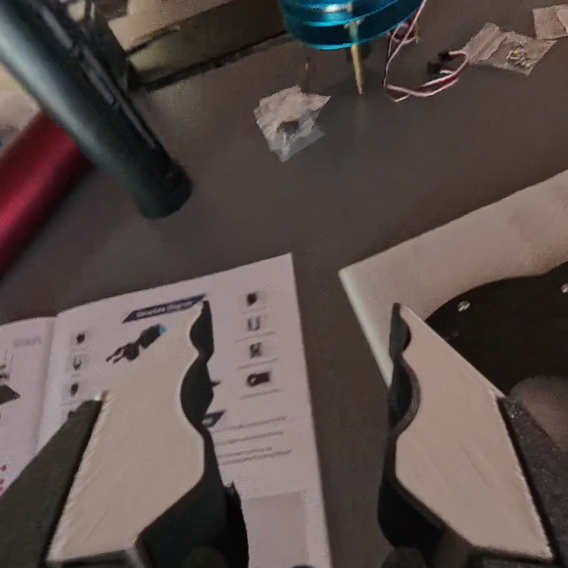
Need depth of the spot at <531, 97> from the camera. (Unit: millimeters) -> around 309 millimeters
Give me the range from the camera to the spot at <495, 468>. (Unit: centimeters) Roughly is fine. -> around 7 centimeters
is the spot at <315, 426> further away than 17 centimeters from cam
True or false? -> true
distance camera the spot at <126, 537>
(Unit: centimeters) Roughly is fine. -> around 6 centimeters
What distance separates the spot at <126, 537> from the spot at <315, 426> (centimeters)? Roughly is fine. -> around 19 centimeters
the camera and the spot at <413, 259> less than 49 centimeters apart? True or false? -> true
